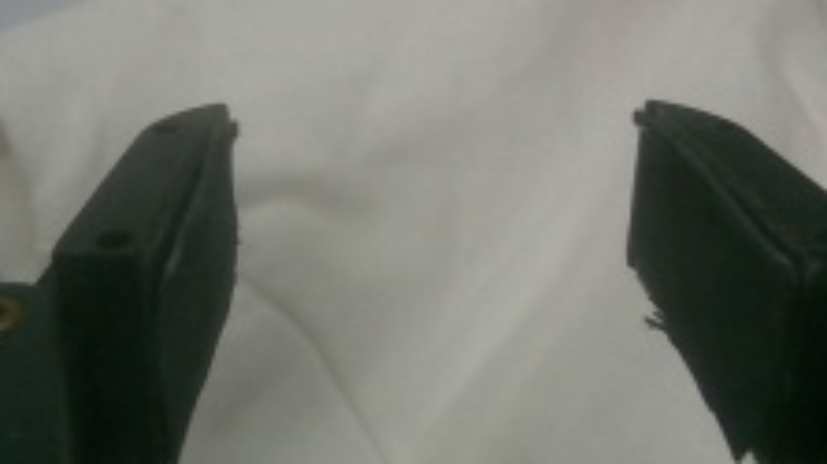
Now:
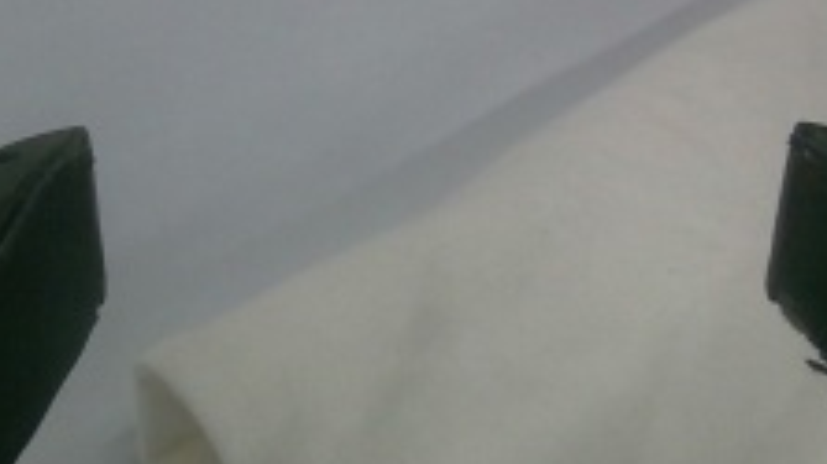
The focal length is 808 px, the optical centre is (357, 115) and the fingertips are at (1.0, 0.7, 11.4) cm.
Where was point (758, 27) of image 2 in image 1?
out of view
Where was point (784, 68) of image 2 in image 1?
out of view
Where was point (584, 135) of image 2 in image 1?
out of view
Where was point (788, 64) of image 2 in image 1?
out of view
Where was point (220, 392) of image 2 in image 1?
[5, 86]
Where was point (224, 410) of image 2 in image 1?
[8, 98]
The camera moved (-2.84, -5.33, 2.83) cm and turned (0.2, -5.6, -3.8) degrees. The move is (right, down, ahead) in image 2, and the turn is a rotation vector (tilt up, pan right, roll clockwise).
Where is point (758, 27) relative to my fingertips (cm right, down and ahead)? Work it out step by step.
Match in image 1: out of view, so can't triangulate
Estimated depth ≈ 21.9 cm
Right of the camera = (x − centre x) × depth / focal length = (758 − 357) × 21.9 / 808 = 10.9 cm
Down from the camera = (y − centre y) × depth / focal length = (27 − 115) × 21.9 / 808 = -2.4 cm
Offset = (right, down, depth) − fingertips = (10.9, -2.4, 21.9) − (1.0, 0.7, 11.4) = (9.9, -3.1, 10.5) cm
Would the fingertips close on that exact spot? no
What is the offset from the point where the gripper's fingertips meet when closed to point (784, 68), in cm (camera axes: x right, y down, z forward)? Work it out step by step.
Match in image 1: out of view, so can't triangulate
Estimated depth ≈ 21.0 cm
Right of the camera = (x − centre x) × depth / focal length = (784 − 357) × 21.0 / 808 = 11.1 cm
Down from the camera = (y − centre y) × depth / focal length = (68 − 115) × 21.0 / 808 = -1.2 cm
Offset = (right, down, depth) − fingertips = (11.1, -1.2, 21.0) − (1.0, 0.7, 11.4) = (10.1, -1.9, 9.6) cm
Would the fingertips close on that exact spot? no
